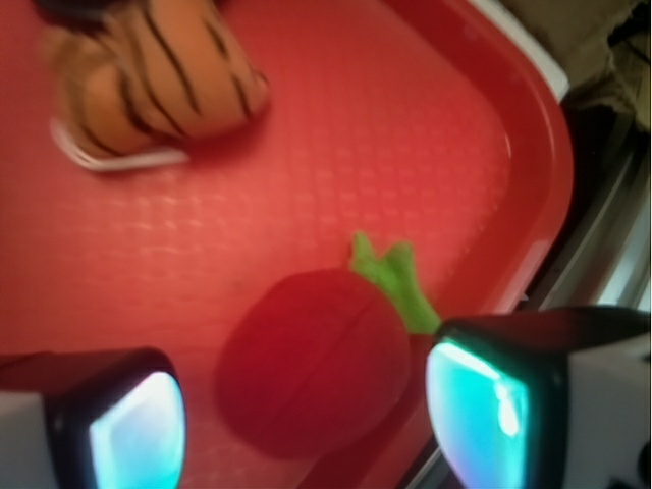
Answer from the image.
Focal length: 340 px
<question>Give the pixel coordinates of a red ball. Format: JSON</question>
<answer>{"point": [315, 357]}</answer>
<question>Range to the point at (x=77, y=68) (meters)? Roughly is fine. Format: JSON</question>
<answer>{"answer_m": 0.08}</answer>
